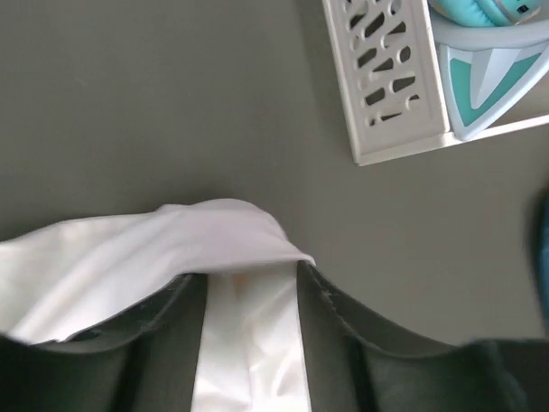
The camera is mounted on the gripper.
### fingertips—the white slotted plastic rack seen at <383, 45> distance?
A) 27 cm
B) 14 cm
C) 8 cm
B

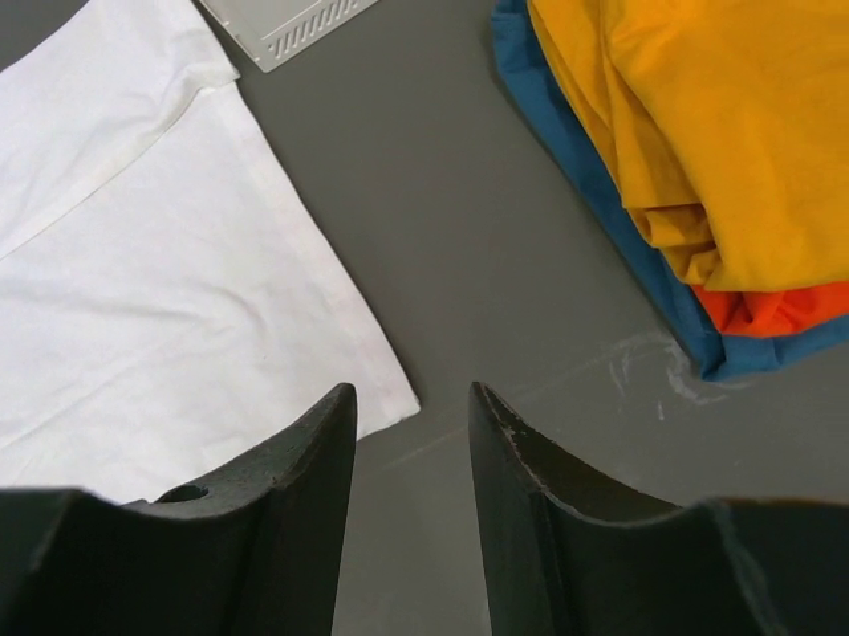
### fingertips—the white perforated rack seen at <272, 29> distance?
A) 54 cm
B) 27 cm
B

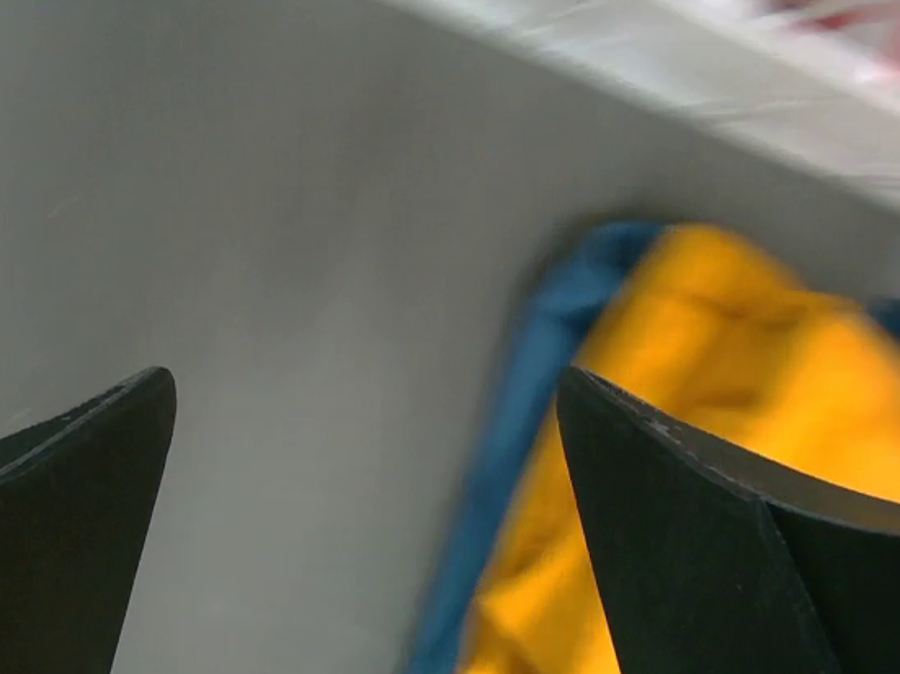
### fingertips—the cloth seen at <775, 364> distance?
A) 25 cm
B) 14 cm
B

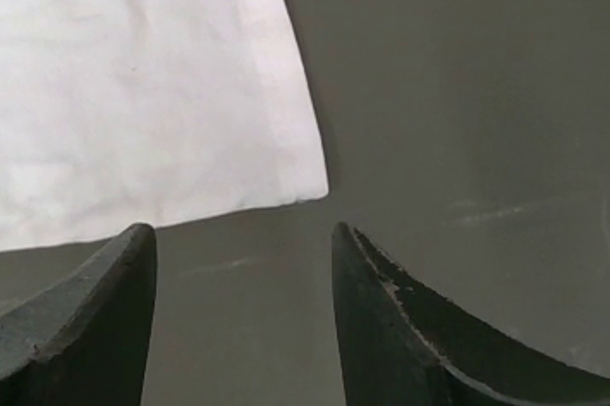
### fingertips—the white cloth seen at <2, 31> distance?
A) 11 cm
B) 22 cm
B

